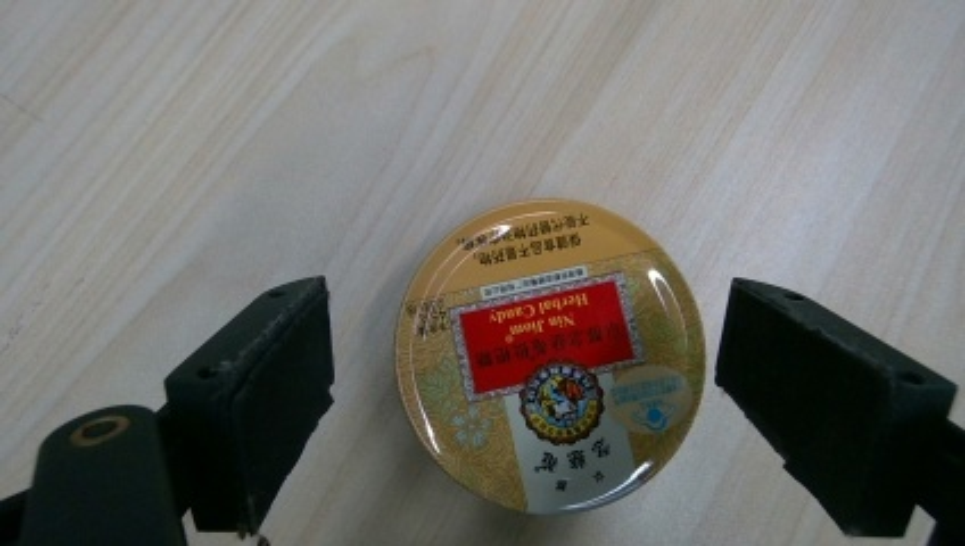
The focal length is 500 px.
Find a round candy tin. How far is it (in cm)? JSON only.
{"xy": [551, 335], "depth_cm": 11.1}
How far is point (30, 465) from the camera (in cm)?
12.6
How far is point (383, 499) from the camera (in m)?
0.127
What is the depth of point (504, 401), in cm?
10.9
